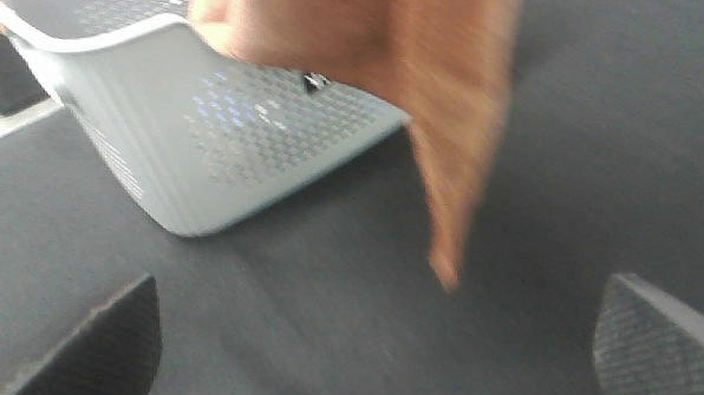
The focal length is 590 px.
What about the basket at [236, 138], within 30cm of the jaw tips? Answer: yes
